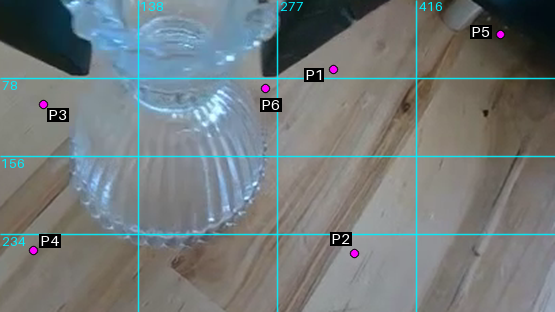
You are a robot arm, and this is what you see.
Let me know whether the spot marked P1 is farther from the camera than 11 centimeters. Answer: yes
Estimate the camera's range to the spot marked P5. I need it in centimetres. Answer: 21.4 centimeters, roughly.
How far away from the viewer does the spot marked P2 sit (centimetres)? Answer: It's roughly 16.1 centimeters from the lens.
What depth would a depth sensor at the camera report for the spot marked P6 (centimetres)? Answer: Approximately 17.5 centimeters.
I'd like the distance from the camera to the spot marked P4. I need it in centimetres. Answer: 13.4 centimeters or so.
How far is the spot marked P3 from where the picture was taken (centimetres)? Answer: The spot marked P3 sits about 15.0 centimeters away.
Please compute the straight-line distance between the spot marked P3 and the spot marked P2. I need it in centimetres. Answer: I get 12.4 centimeters.
